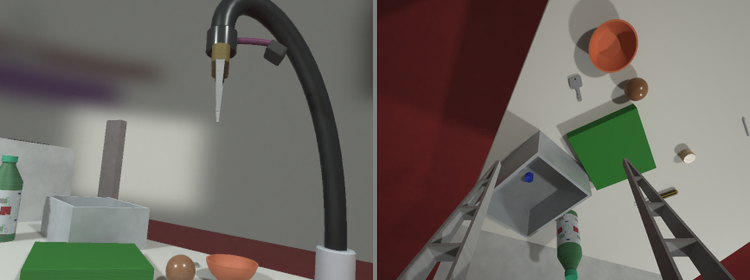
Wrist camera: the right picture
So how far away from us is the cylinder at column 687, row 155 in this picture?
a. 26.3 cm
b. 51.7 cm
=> b
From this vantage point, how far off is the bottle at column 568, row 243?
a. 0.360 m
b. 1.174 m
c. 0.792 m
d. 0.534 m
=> d
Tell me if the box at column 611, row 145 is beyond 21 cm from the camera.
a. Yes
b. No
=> a
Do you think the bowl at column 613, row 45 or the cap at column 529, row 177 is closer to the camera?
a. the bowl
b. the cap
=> a
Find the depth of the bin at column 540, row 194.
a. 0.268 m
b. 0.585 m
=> b
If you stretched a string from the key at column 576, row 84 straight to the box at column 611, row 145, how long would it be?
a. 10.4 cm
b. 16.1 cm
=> b
